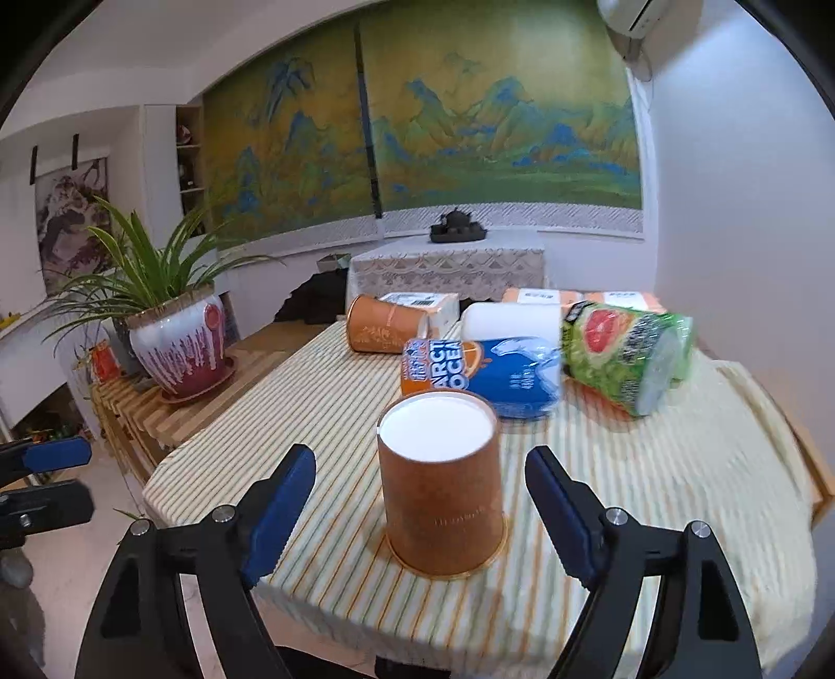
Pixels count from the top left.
- Which lies at a shorter distance from the camera: the cloth seen at (479, 269) or the potted plant?
- The potted plant.
- Which lies at a shorter distance from the camera: the white roll seen at (485, 319) or the green can seen at (621, 352)?
- The green can.
- Let's figure out how wide the orange paper cup seen at (378, 326) is. Give it in inches.
- Approximately 2.4 inches.
- Give the true size of the orange paper cup seen at (378, 326) along its longest axis. Give it in inches.
- Approximately 3.8 inches.
